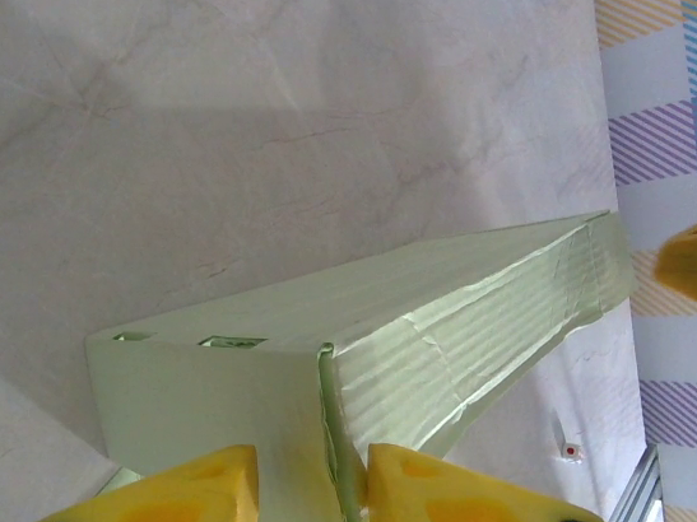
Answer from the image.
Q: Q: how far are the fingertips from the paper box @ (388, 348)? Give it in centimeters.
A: 2.7 cm
